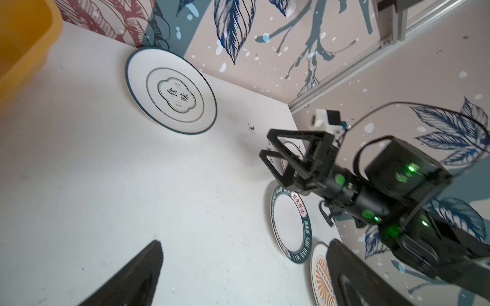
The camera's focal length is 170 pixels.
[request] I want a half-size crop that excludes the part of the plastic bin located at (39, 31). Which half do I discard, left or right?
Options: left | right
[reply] left
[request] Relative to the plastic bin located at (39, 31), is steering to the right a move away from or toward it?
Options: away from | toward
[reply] away from
